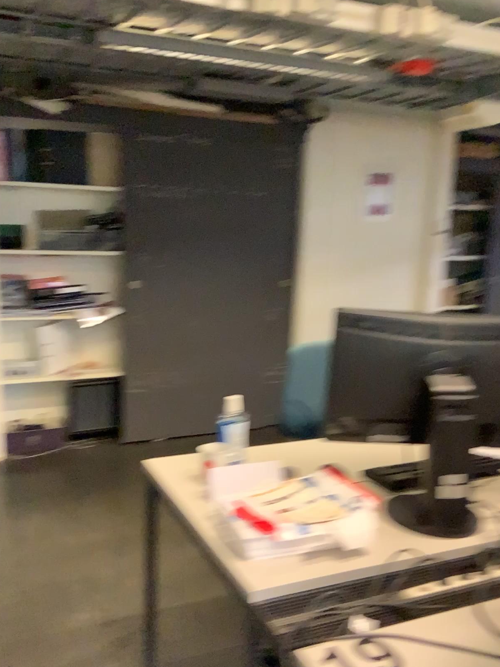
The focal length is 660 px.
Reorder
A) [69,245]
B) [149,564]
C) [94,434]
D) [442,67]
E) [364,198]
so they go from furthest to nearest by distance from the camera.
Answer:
1. [364,198]
2. [94,434]
3. [69,245]
4. [442,67]
5. [149,564]

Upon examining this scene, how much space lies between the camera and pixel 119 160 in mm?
4143

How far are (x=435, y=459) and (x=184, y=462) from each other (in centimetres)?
78

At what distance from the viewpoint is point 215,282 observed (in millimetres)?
4453

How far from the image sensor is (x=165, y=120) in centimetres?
416

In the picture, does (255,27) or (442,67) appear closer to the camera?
(255,27)

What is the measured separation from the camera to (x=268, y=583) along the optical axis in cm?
141

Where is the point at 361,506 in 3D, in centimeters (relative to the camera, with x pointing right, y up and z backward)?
(28, -43, -164)

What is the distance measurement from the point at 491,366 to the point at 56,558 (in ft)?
6.73

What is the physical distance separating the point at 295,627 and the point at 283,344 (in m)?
3.51

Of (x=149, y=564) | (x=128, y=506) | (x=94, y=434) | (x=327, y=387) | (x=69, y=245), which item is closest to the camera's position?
(x=327, y=387)

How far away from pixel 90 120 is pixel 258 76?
160cm

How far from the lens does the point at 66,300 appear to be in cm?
420

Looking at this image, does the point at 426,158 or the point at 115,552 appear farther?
the point at 426,158

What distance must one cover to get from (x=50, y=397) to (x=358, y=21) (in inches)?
121

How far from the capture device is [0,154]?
394cm

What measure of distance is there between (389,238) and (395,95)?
1.70m

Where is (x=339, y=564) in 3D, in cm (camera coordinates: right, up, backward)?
(20, -52, -148)

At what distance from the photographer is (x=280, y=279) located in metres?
4.67

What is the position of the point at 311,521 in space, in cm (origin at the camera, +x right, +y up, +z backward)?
(15, -44, -156)

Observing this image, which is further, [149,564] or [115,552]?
[115,552]

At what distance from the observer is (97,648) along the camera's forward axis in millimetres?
2269

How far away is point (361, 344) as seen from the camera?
5.52 ft
